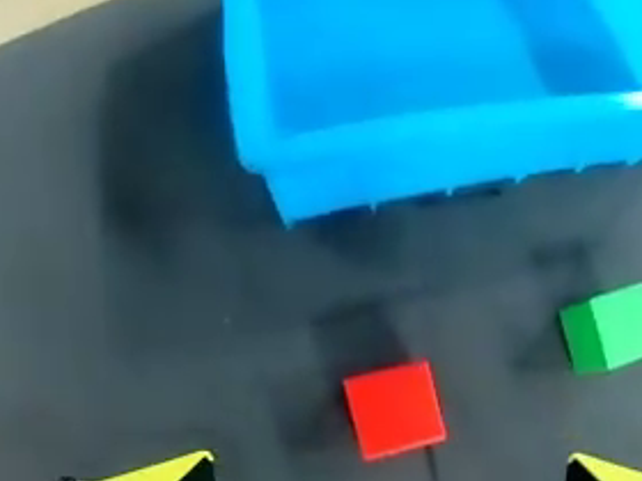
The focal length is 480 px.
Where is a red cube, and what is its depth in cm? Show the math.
Location: (390, 408)
Opposite edges: (351, 422), (438, 400)
Apparent size = √((438 − 351)² + (422 − 400)²) = 90 px
Real size ≈ 3.1 cm
Distance from the camera = focal length × real size ÷ apparent size = 480 × 3.1 ÷ 90 = 16.5 cm
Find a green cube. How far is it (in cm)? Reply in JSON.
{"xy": [613, 326], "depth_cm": 17.4}
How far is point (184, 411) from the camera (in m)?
0.180
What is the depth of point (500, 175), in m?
0.205
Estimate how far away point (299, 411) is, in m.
0.185
